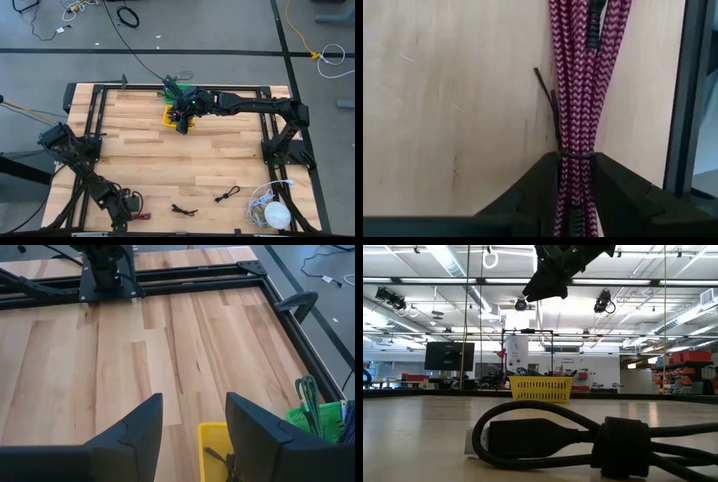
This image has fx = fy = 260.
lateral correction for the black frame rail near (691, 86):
2.5 inches to the right
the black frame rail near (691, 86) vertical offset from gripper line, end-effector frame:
1.0 inches up
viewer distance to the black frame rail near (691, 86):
5.4 inches
